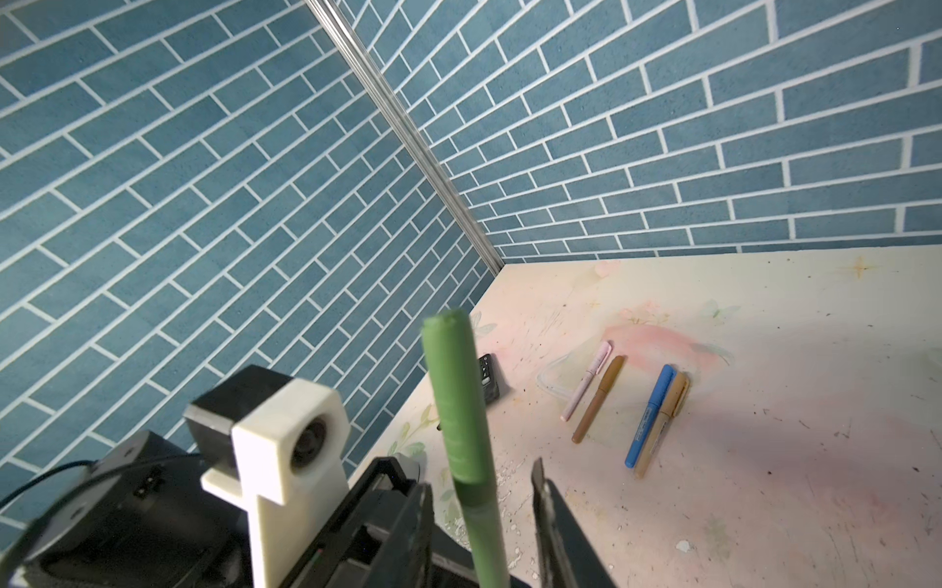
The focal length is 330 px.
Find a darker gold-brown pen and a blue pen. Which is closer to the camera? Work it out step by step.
Darker gold-brown pen: at (613, 370), depth ≈ 49.4 cm
Blue pen: at (665, 378), depth ≈ 43.5 cm
Compare the depths: 43.5 < 49.4
Closer: blue pen
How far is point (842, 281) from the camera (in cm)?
40.0
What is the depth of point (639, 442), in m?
0.403
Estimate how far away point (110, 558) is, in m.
0.124
